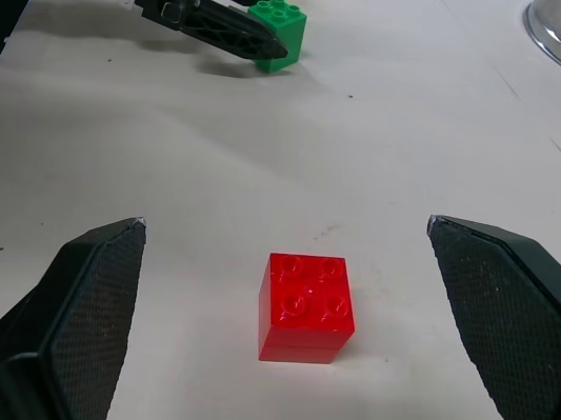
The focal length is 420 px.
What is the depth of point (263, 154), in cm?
25.6
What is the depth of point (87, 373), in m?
0.067
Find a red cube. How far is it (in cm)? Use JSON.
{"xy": [306, 319], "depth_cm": 15.7}
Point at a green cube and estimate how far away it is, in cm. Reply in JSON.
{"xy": [285, 17], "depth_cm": 28.9}
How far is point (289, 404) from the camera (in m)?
0.167
